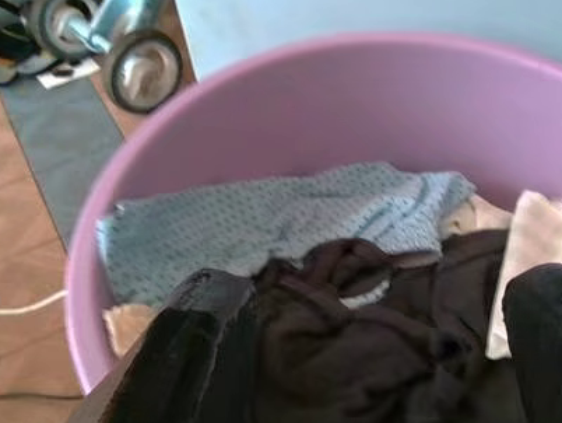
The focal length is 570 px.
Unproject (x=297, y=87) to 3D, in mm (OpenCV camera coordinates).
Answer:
(11, -78, 368)

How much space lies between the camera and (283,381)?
0.827ft

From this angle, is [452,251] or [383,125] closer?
[452,251]

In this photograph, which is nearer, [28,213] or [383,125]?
[383,125]

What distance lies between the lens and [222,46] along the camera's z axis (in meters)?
0.455

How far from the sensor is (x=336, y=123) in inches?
15.47

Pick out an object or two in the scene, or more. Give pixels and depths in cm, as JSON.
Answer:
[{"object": "blue patterned cloth", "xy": [280, 219], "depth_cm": 37.8}, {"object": "dark garment", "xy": [373, 399], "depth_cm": 24.1}]

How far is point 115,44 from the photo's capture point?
3.645 feet

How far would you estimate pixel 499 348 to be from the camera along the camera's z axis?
0.807 feet

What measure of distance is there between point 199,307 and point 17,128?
4.087 feet

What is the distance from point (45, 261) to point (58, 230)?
0.208 ft

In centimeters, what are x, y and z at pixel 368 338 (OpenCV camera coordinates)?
(4.2, 6.1, 26.6)

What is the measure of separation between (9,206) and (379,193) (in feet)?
2.937

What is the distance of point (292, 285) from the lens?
30.5 centimetres

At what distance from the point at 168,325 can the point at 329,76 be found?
316 mm

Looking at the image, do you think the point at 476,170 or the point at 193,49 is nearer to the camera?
the point at 476,170

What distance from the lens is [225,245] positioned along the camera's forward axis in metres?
0.336

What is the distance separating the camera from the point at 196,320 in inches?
3.01
